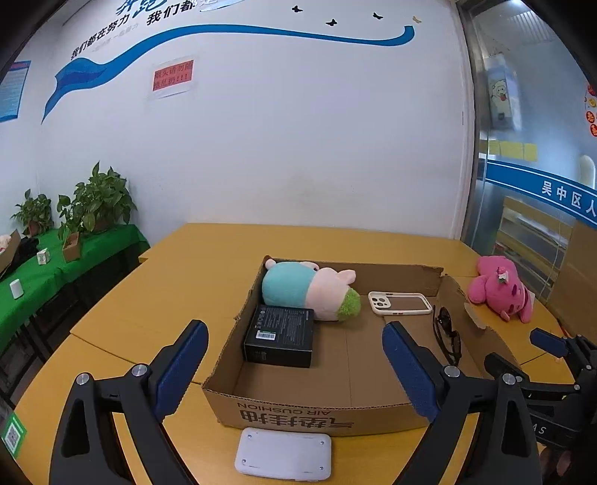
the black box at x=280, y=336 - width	102mm
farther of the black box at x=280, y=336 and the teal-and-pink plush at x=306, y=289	the teal-and-pink plush
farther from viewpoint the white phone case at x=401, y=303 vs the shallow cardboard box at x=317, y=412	the white phone case
